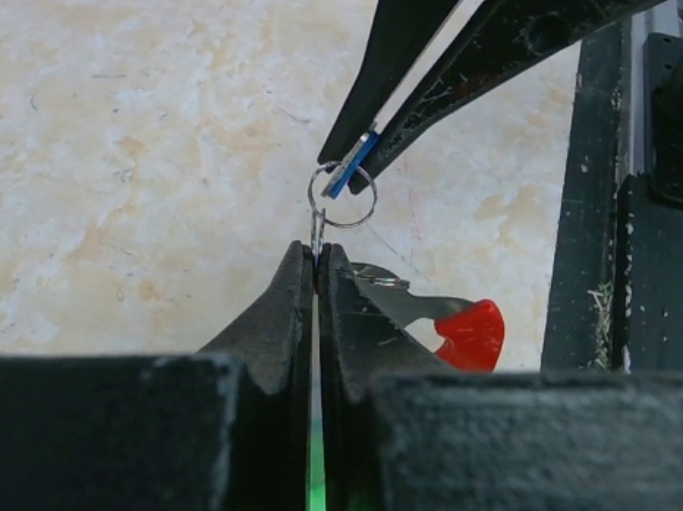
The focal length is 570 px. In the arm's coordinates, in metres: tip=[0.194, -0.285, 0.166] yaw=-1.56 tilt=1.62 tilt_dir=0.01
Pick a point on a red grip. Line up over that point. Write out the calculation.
Red grip: pixel (475, 331)
Going straight down, the gripper lands at: (316, 454)
Error right in the picture ≈ 0.048 m
Error up in the picture ≈ -0.002 m
Picture right, in the arm's axes = (cos(yaw), sin(yaw)) = (cos(-1.56), sin(-1.56)) = (0.011, -1.000)
Picture up, in the arm's axes = (-sin(yaw), cos(yaw)) = (1.000, 0.011)
Move = error right × picture right + error up × picture up = 0.048 × (0.011, -1.000) + (-0.002) × (1.000, 0.011) = (-0.001, -0.048) m
New position = tip + move = (0.194, -0.285) + (-0.001, -0.048) = (0.193, -0.333) m
Distance to move = √((-0.001)² + (-0.048)²) = 0.048 m
Lined up to begin with (within 0.02 m)? 0.048 ≥ 0.02, so no
